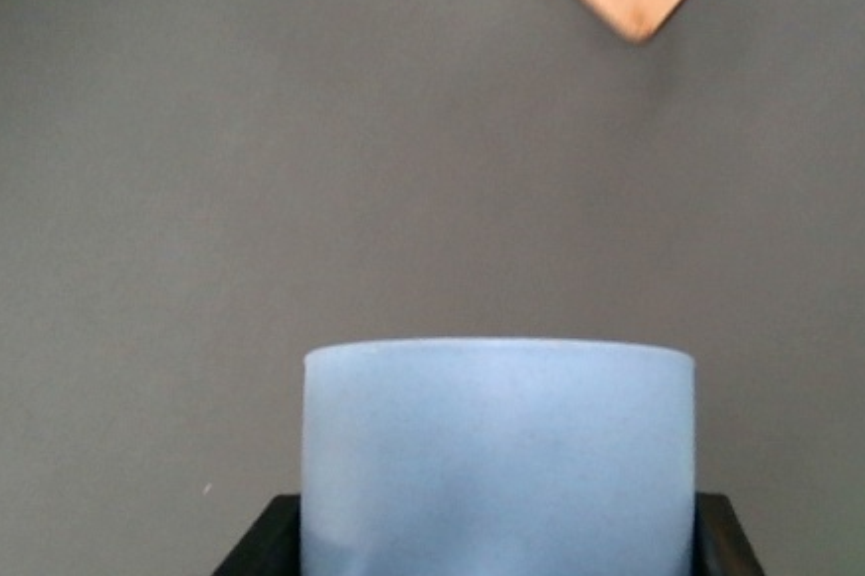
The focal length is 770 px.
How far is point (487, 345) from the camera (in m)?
0.116
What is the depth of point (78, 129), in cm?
49.1
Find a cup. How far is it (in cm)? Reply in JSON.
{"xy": [497, 485], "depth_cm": 11.3}
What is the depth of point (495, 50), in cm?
48.1
